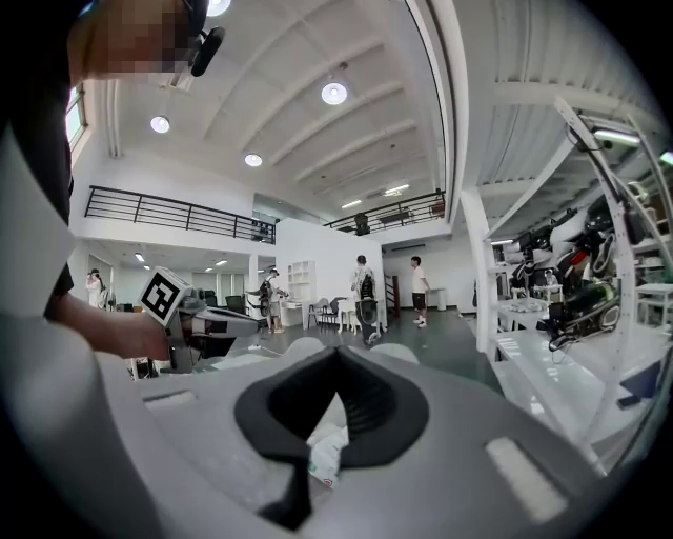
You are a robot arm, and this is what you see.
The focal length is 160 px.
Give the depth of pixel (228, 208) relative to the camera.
It's about 464.8 cm away.
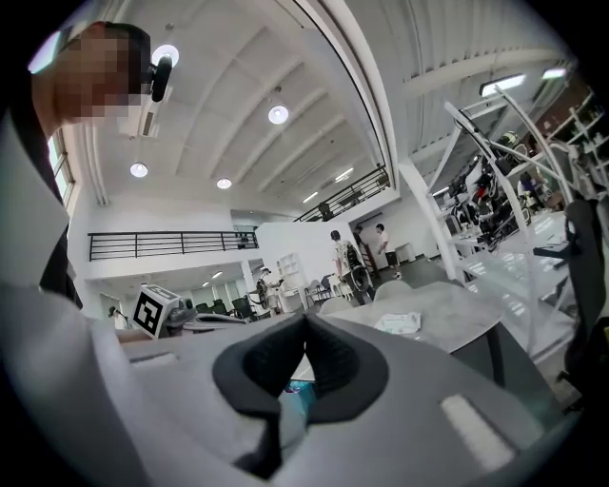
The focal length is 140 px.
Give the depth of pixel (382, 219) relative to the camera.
It's about 566.3 cm away.
